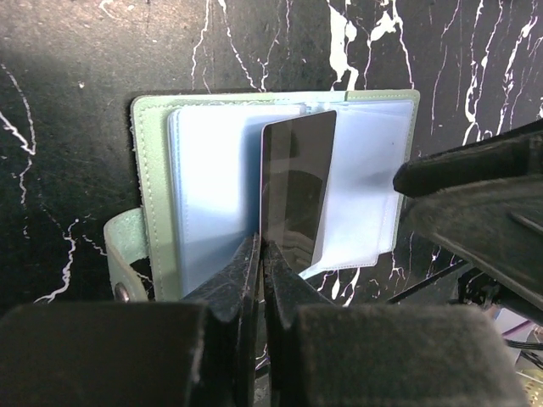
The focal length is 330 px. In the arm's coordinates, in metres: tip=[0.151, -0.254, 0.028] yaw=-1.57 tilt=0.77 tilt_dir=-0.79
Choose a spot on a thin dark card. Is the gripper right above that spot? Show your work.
Thin dark card: pixel (297, 144)
Going straight down, the gripper lands at: (243, 235)
Offset right in the image ≈ 0.021 m
Offset up in the image ≈ 0.044 m
Image right, in the arm's axes = (cos(yaw), sin(yaw)) = (cos(-1.57), sin(-1.57)) = (0.001, -1.000)
Image up, in the arm's axes = (-sin(yaw), cos(yaw)) = (1.000, 0.001)
Move = offset right × image right + offset up × image up = 0.021 × (0.001, -1.000) + 0.044 × (1.000, 0.001) = (0.044, -0.021) m
Goal = tip + move = (0.151, -0.254) + (0.044, -0.021) = (0.195, -0.275) m
Length of the move = √(0.044² + (-0.021)²) = 0.049 m
Lined up (within 0.02 m)? 0.049 ≥ 0.02, so no
